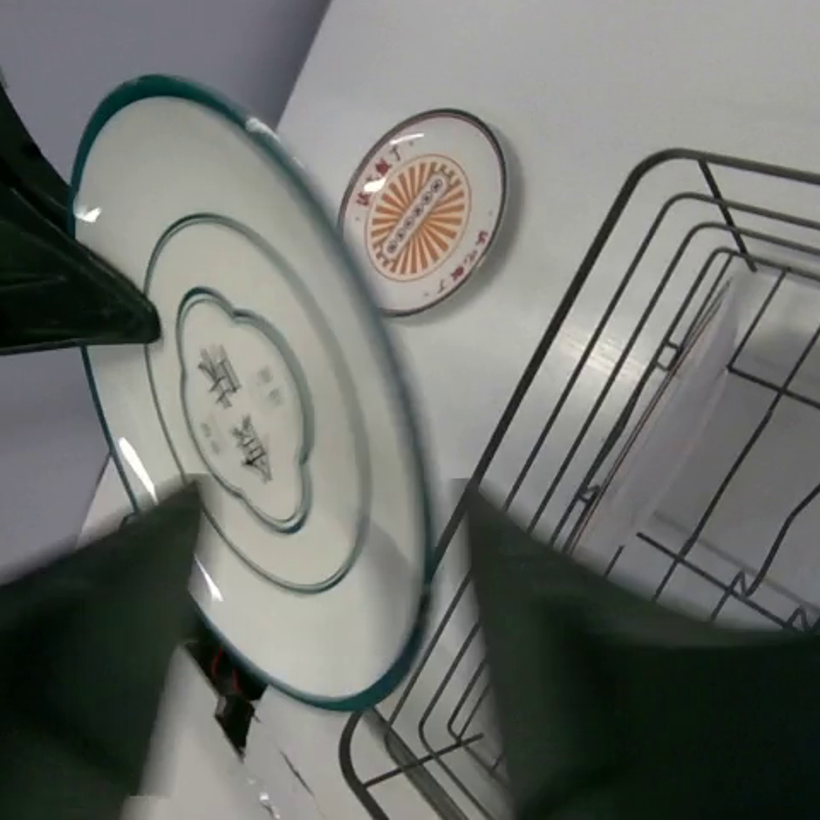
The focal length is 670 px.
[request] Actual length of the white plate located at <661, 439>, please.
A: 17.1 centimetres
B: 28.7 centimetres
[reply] A
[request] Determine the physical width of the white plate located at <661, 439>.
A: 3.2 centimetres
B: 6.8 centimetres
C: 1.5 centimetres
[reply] A
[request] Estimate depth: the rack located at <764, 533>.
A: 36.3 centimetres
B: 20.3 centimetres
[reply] A
